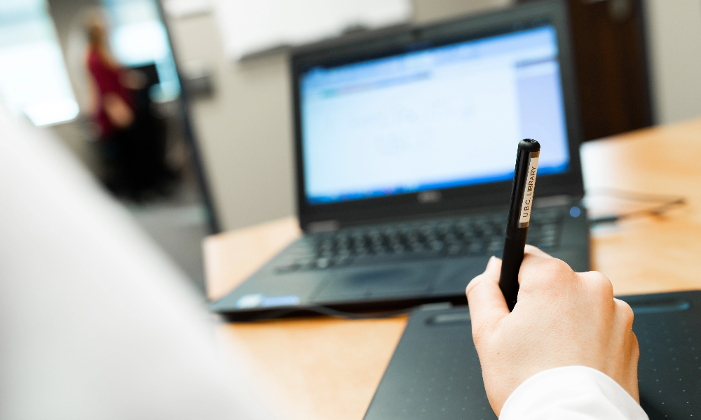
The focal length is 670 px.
| object width the pen barrel at (519, 218) | 0.5 inches |
| lens-to-laptop keyboard distance | 25.1 inches |
| the laptop keyboard measured length | 10.4 inches |
| the laptop screen distance from lens | 27.5 inches |
